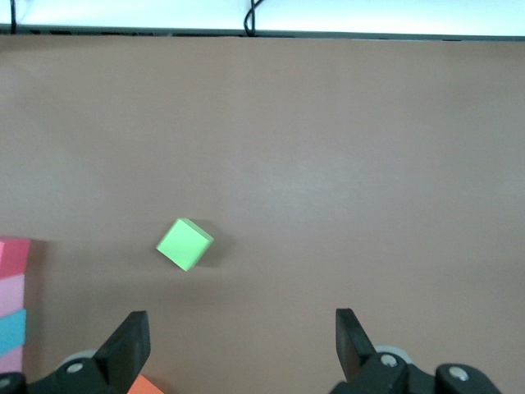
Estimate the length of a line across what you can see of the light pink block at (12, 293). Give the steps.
True span ≈ 6.1 cm
Opposite edges: (12, 276), (12, 313)
Apparent span = 313 - 276 = 37 px
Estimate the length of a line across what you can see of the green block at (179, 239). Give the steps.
True span ≈ 6.6 cm
Opposite edges: (168, 230), (201, 256)
Apparent span = √((201 - 168)² + (256 - 230)²) = 42 px
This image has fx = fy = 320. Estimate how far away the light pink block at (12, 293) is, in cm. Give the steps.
Distance = focal length · true span / apparent span = 320 · 6.1 / 37 = 52.8 cm
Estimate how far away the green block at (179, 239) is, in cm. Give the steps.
Distance = focal length · true span / apparent span = 320 · 6.6 / 42 = 50.3 cm
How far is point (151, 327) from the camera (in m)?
0.55
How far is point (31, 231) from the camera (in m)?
0.55
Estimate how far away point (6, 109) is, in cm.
55.1
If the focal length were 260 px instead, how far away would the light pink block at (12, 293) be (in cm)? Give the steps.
Distance = focal length · true span / apparent span = 260 · 6.1 / 37 = 42.9 cm
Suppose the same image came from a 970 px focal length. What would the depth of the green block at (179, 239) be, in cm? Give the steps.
Distance = focal length · true span / apparent span = 970 · 6.6 / 42 = 152.4 cm
